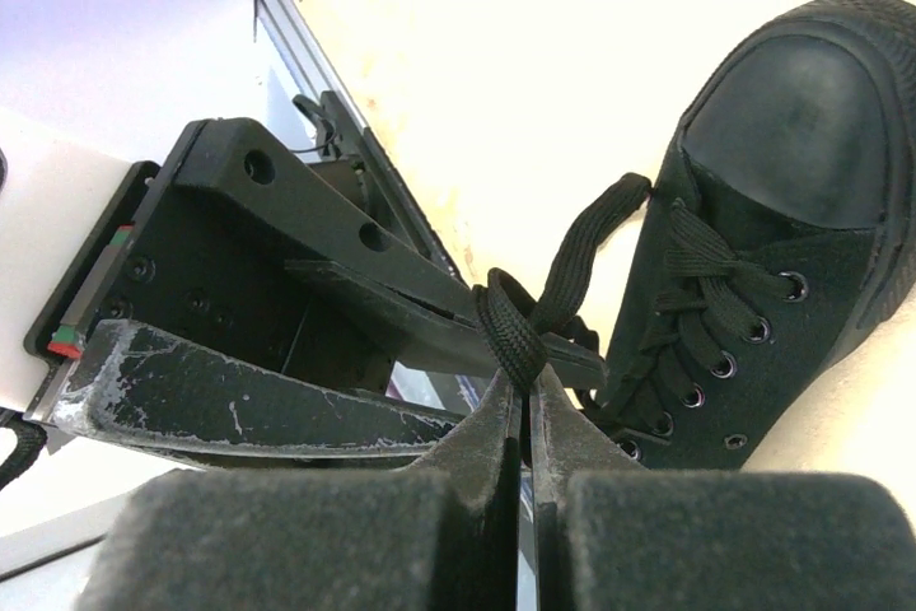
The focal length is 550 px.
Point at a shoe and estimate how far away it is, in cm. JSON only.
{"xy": [797, 213], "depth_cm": 14.9}
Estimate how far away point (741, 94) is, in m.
0.159
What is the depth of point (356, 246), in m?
0.140
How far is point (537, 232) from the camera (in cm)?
31.1
